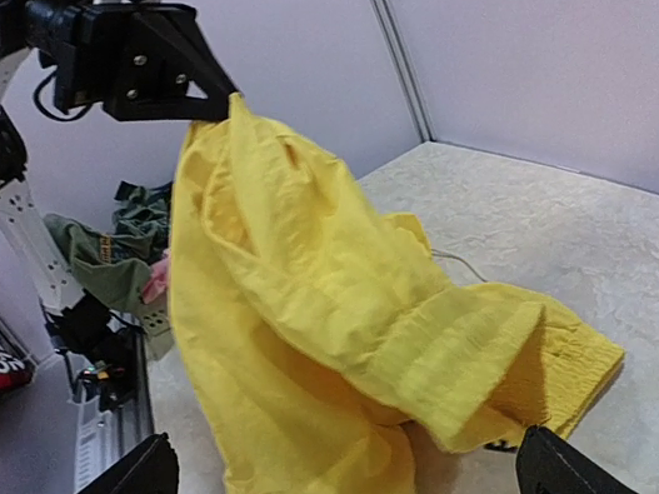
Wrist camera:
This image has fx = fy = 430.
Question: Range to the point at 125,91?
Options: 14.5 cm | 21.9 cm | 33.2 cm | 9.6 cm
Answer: 21.9 cm

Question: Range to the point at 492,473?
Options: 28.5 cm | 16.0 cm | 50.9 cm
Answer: 28.5 cm

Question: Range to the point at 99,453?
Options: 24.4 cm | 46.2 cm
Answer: 46.2 cm

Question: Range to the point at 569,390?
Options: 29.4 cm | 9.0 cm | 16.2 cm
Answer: 29.4 cm

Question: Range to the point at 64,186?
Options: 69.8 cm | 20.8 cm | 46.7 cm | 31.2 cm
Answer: 69.8 cm

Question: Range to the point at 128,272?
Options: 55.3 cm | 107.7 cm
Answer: 55.3 cm

